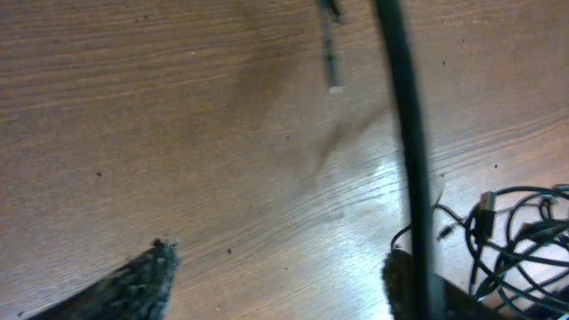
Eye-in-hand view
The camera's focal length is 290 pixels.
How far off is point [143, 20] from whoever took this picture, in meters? approximately 0.213 m
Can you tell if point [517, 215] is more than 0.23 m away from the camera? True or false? true
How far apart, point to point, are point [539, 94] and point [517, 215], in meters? approximately 0.177 m
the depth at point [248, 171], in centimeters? approximately 26.4 cm
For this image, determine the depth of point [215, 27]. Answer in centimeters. approximately 23.2 cm
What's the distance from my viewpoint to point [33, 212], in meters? approximately 0.211 m
